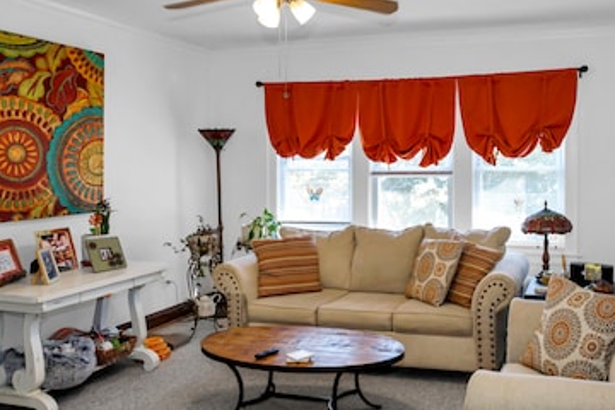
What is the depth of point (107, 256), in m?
4.570
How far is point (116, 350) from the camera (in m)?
4.398
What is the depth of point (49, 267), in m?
4.176
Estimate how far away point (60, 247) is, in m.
4.447
